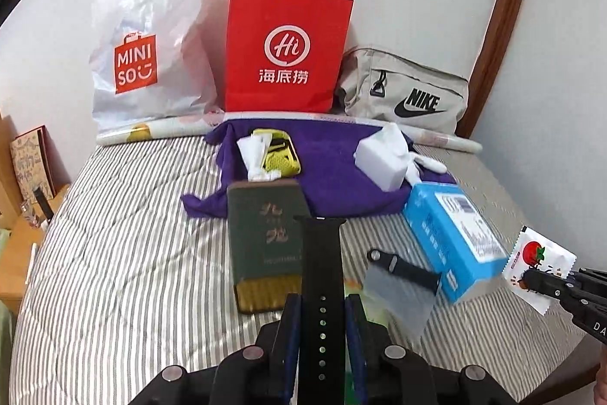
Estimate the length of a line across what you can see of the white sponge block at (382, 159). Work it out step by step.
Real span ≈ 5.7 cm
Edge pixels: (370, 179), (390, 147)
Span in the image = √((390 − 370)² + (179 − 147)²) = 38 px
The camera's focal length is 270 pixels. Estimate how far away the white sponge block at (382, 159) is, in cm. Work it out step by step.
Depth = focal length × real span / span in the image = 270 × 5.7 / 38 = 40.5 cm
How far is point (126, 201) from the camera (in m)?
0.293
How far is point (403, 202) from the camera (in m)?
0.356
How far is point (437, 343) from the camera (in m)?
0.247
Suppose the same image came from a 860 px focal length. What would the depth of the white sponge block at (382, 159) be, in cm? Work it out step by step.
Depth = focal length × real span / span in the image = 860 × 5.7 / 38 = 129.0 cm
